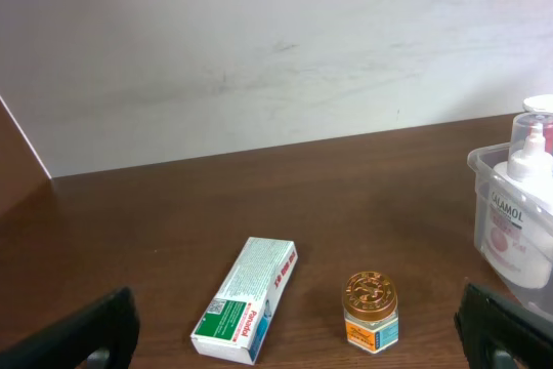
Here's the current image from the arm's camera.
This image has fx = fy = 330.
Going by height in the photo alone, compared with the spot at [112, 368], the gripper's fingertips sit higher.
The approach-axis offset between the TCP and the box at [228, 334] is 10.9 centimetres.
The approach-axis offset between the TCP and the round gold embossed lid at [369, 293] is 11.1 centimetres.
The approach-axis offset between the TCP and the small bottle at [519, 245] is 13.9 centimetres.
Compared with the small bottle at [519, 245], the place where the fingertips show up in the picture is lower.
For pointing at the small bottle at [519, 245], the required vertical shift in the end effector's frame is down.
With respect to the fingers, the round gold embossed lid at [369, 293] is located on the right.
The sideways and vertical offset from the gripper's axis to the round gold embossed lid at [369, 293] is 5.0 centimetres to the right and 10.4 centimetres down.
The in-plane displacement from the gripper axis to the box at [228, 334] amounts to 5.6 centimetres to the left and 14.5 centimetres down.
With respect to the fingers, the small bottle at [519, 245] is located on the right.
